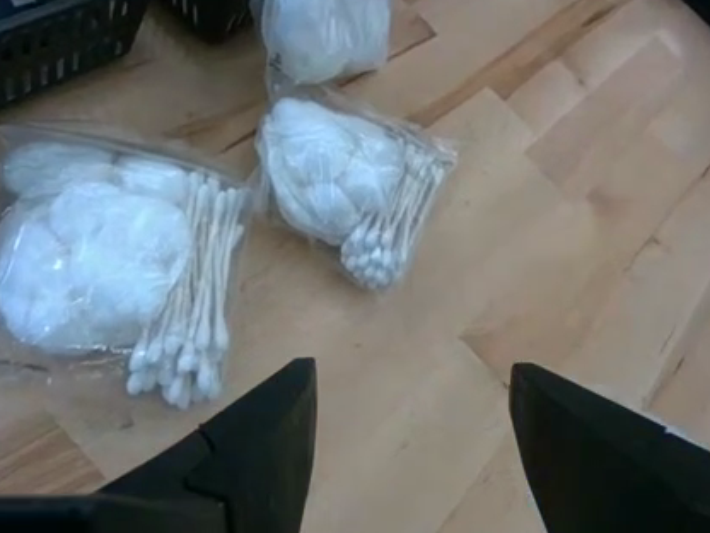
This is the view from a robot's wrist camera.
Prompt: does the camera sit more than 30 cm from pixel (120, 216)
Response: No.

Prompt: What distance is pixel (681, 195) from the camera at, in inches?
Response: Around 14.0 in.

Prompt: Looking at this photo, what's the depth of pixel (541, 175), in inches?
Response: Around 12.4 in.

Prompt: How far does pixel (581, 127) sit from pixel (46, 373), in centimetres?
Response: About 32.0 cm.

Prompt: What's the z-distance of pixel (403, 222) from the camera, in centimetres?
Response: Roughly 25.0 cm.

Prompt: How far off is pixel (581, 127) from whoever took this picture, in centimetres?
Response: I'd estimate 34.8 cm.

